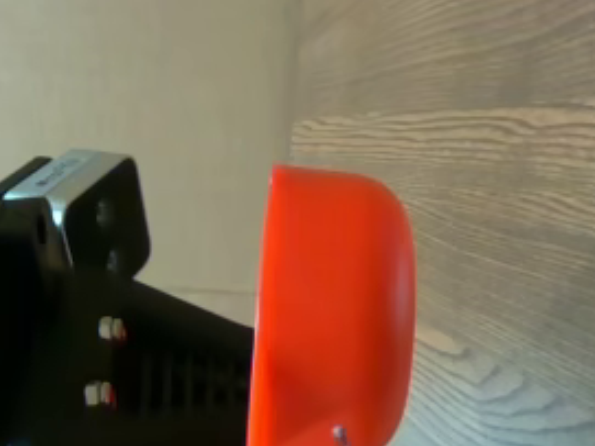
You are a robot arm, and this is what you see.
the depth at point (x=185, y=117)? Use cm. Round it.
roughly 85 cm

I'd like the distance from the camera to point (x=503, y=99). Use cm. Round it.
roughly 46 cm

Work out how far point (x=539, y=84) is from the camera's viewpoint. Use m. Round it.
roughly 0.42 m

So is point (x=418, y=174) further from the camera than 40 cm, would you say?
yes

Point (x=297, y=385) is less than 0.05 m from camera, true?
no

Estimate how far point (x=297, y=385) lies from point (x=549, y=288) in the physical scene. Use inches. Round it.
roughly 13 in

